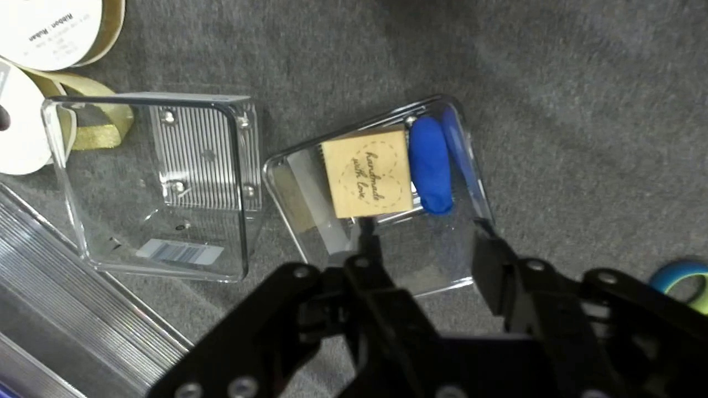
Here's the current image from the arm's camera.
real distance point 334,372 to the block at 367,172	19cm
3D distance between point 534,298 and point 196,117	24cm
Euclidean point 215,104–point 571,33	21cm
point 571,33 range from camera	23cm
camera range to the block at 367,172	25cm
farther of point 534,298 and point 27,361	point 27,361
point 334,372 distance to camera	35cm
